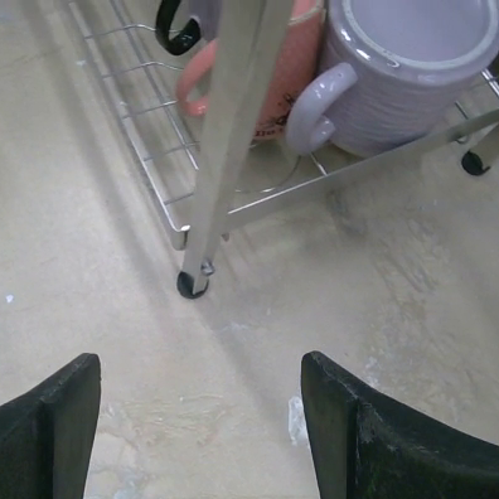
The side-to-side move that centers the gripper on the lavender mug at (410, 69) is 11.5 centimeters to the right.
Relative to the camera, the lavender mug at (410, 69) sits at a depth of 27.0 centimeters.
